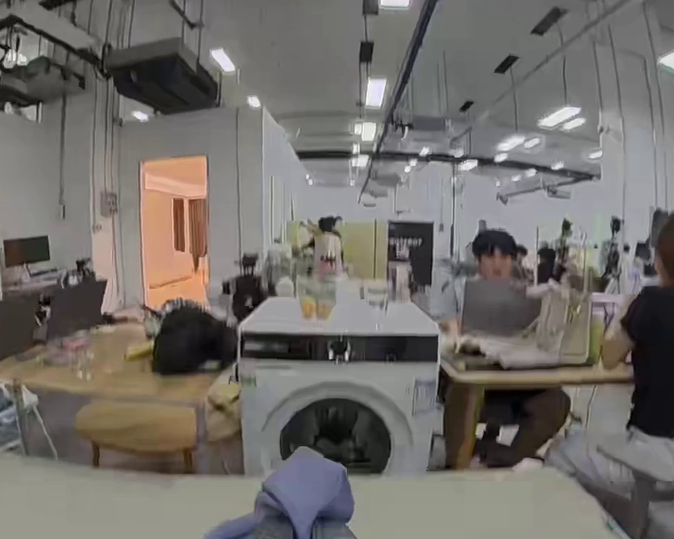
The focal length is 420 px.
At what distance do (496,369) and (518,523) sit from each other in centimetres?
50.9

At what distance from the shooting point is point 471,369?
1.140 meters

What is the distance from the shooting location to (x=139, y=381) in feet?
3.283

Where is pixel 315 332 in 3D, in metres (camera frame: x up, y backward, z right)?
(-0.176, -1.149, -0.059)

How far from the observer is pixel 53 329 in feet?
4.026

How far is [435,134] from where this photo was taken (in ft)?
26.201

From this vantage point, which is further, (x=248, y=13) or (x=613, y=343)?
(x=248, y=13)

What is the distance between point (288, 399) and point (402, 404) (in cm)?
33.5

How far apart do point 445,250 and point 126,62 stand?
6.182m

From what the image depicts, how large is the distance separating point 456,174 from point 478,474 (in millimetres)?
7455

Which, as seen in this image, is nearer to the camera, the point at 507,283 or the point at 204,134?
the point at 507,283

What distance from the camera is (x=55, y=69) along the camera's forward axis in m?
4.224

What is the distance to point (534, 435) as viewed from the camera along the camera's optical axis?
142.1 cm

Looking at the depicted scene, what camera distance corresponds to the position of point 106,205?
555.2 centimetres

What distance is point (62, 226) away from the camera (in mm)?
5146

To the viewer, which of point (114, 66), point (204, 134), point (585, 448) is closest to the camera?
point (585, 448)

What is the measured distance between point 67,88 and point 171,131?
1.699 m

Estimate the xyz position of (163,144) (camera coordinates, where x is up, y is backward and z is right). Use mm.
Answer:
(1963, -5772, -2545)

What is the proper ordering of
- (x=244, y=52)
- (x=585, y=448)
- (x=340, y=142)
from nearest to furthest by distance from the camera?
(x=585, y=448)
(x=244, y=52)
(x=340, y=142)

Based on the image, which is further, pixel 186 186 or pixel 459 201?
pixel 459 201

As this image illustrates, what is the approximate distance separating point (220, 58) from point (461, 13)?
4.217m

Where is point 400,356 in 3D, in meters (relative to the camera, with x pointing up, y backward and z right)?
(-0.242, -1.146, 0.181)

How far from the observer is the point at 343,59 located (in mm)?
7714
